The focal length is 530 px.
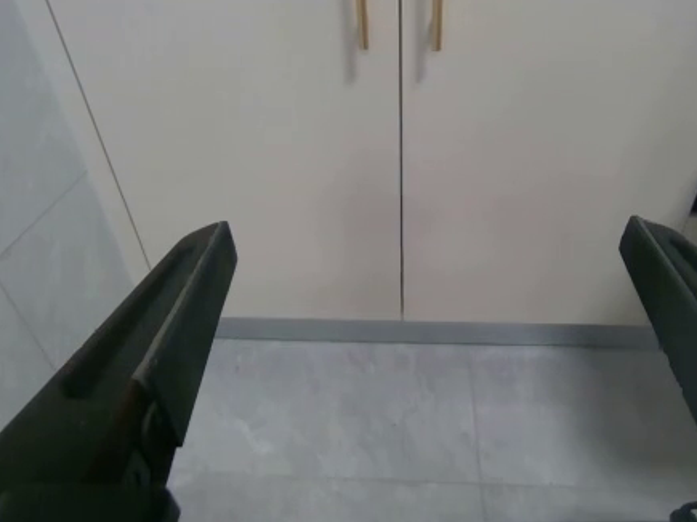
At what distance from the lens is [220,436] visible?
837 mm

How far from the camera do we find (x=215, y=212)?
723 mm

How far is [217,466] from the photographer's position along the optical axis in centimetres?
80.0

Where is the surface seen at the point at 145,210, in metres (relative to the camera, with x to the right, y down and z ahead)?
(-0.271, -0.068, 0.731)

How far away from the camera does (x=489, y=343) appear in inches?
35.90

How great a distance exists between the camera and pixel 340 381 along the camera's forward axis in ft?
2.927

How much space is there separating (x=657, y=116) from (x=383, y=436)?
0.579 meters

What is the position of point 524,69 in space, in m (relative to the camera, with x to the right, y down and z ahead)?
(0.190, -0.207, 0.555)

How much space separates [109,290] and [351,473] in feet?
1.416

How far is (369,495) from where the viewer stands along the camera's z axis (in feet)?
2.462

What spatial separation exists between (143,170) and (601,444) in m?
0.750

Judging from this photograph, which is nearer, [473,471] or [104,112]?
[104,112]

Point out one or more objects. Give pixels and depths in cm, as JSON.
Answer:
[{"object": "cupboard doors", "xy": [394, 125], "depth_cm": 61.5}]

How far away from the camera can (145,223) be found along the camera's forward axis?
74.5 centimetres

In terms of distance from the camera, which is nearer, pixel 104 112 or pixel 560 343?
pixel 104 112

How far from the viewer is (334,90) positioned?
23.44 inches

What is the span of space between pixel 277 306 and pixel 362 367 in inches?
7.61

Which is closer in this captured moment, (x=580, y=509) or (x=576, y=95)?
(x=576, y=95)
